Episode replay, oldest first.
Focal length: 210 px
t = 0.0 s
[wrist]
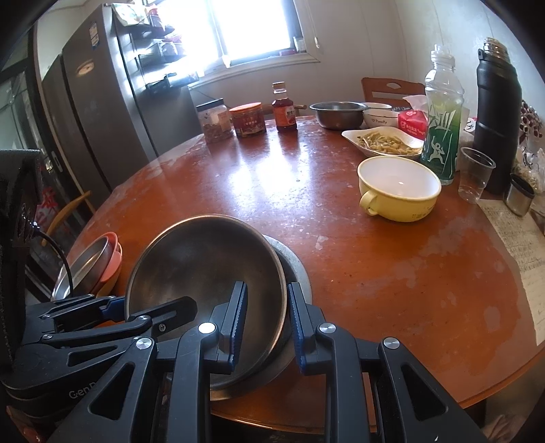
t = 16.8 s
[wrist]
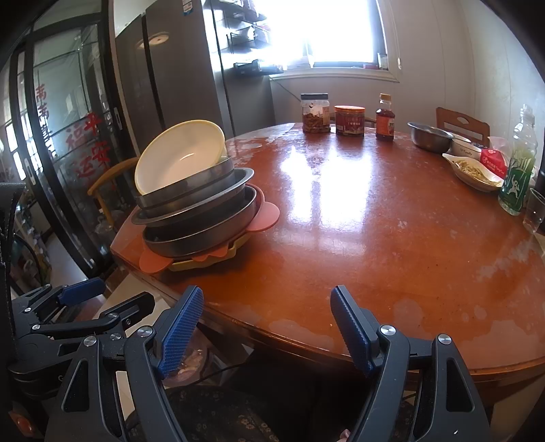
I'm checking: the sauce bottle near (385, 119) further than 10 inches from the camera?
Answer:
Yes.
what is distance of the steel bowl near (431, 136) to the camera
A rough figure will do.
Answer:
17 inches.
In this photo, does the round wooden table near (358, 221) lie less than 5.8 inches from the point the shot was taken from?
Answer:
No.
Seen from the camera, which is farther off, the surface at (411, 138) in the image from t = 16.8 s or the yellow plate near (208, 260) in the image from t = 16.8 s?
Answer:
The surface at (411, 138) in the image from t = 16.8 s.
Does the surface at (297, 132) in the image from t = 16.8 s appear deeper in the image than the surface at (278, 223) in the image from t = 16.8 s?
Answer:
Yes.
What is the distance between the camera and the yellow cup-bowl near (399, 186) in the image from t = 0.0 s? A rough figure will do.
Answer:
10 inches.
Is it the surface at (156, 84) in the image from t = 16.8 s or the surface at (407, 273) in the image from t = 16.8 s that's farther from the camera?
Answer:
The surface at (156, 84) in the image from t = 16.8 s.
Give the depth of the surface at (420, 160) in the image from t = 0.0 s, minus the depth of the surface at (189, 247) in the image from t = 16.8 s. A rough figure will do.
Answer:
4 inches.
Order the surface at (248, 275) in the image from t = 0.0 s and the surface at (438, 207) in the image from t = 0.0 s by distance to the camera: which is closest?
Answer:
The surface at (248, 275) in the image from t = 0.0 s.
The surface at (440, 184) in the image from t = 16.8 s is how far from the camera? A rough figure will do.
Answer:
12 inches.
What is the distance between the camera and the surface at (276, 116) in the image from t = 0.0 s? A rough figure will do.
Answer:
21 inches.
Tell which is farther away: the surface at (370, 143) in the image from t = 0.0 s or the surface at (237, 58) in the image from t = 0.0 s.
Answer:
The surface at (237, 58) in the image from t = 0.0 s.
